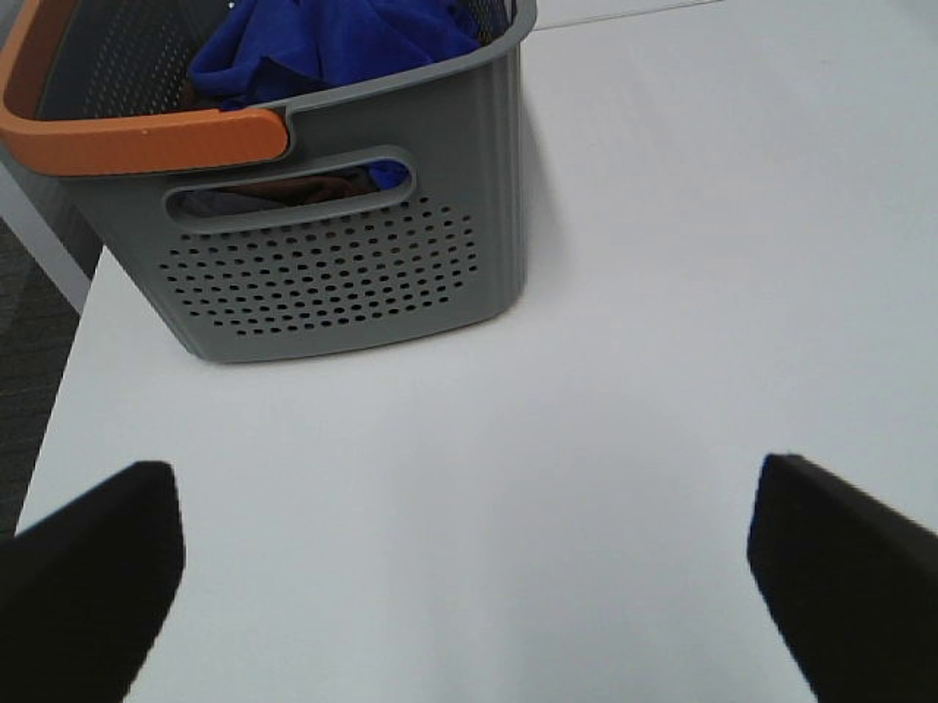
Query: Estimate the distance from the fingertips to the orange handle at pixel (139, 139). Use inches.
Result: About 10.3 in.
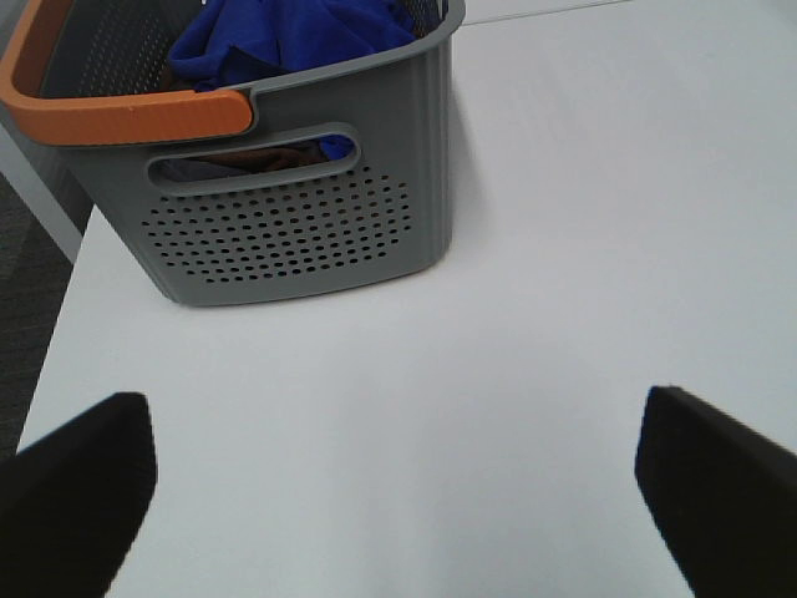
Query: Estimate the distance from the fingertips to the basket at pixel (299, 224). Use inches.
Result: About 11.4 in.
